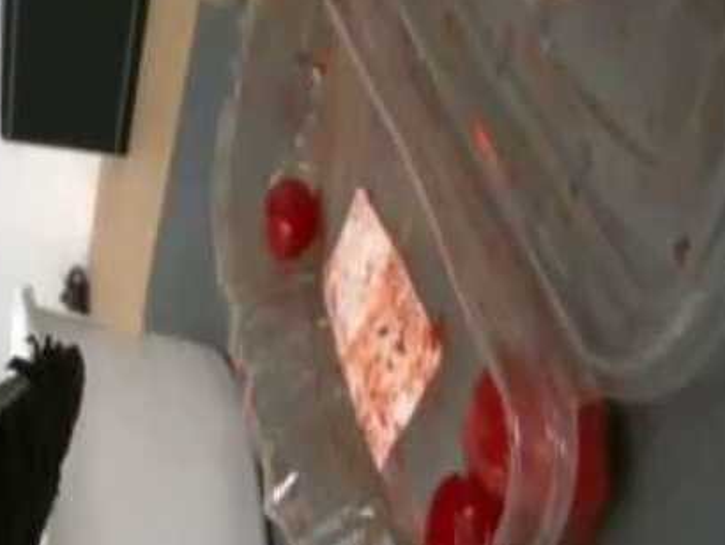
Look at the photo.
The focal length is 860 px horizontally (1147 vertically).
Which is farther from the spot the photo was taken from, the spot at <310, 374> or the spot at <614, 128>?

The spot at <310, 374>

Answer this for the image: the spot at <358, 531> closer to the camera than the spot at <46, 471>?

No

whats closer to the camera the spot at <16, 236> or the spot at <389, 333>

The spot at <389, 333>

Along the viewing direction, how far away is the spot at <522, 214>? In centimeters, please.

18.7 centimetres

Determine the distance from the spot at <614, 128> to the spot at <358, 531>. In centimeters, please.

10.3 centimetres

